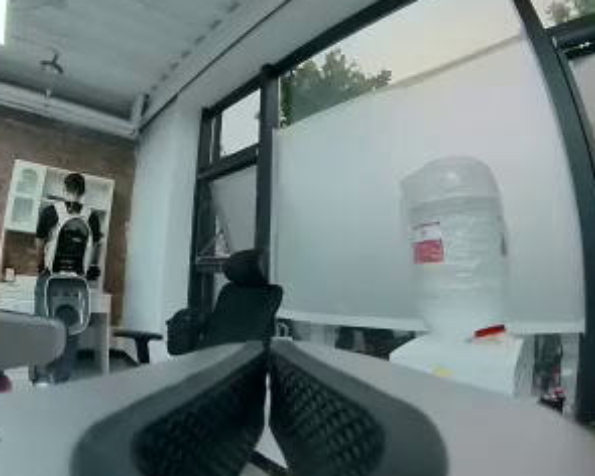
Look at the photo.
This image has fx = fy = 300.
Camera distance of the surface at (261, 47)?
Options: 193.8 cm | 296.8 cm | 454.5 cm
193.8 cm
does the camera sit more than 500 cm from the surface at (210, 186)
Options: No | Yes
No
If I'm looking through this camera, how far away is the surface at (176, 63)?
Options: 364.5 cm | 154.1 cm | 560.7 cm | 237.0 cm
237.0 cm
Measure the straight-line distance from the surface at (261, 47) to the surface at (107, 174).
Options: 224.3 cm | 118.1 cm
224.3 cm
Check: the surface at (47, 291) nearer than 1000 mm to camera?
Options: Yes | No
No
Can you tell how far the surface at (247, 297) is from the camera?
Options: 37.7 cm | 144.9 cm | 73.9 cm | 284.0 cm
144.9 cm
